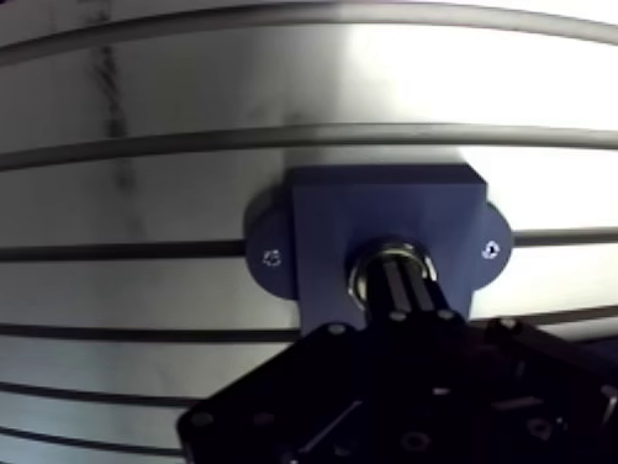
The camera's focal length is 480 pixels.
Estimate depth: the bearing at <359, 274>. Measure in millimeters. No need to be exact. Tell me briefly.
182 millimetres or so.
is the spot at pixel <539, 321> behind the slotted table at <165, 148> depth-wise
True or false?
true
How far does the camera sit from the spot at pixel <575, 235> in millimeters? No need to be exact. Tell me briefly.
215 millimetres from the camera.
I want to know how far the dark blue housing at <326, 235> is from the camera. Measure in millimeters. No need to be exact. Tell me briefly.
181 millimetres.
